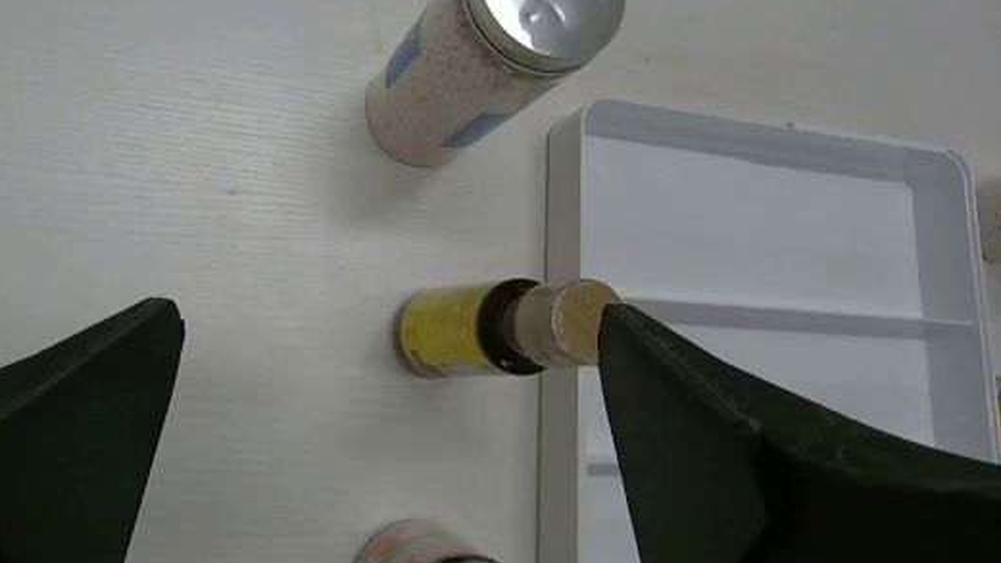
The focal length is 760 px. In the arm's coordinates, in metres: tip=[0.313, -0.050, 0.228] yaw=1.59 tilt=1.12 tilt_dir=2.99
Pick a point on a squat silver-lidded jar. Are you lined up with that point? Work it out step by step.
Squat silver-lidded jar: at (527, 10)
Going straight down, the gripper lands at: (250, 359)
Offset right in the image ≈ 0.067 m
Offset up in the image ≈ 0.111 m
Image right, in the arm's axes = (cos(yaw), sin(yaw)) = (cos(1.59), sin(1.59)) = (-0.019, 1.000)
Image up, in the arm's axes = (-sin(yaw), cos(yaw)) = (-1.000, -0.019)
Move = offset right · image right + offset up · image up = 0.067 · (-0.019, 1.000) + 0.111 · (-1.000, -0.019) = (-0.112, 0.065) m
Goal = tip + move = (0.313, -0.050) + (-0.112, 0.065) = (0.201, 0.015) m
Distance to move = √((-0.112)² + 0.065²) = 0.129 m
Lined up (within 0.02 m)? 0.129 ≥ 0.02, so no
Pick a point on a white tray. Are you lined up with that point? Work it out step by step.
White tray: at (807, 254)
Going straight down, the gripper lands at: (250, 359)
Offset right in the image ≈ 0.324 m
Offset up in the image ≈ 0.067 m
Image right, in the arm's axes = (cos(yaw), sin(yaw)) = (cos(1.59), sin(1.59)) = (-0.019, 1.000)
Image up, in the arm's axes = (-sin(yaw), cos(yaw)) = (-1.000, -0.019)
Move = offset right · image right + offset up · image up = 0.324 · (-0.019, 1.000) + 0.067 · (-1.000, -0.019) = (-0.073, 0.323) m
Goal = tip + move = (0.313, -0.050) + (-0.073, 0.323) = (0.240, 0.273) m
Distance to move = √((-0.073)² + 0.323²) = 0.331 m
Lined up (within 0.02 m)? 0.331 ≥ 0.02, so no
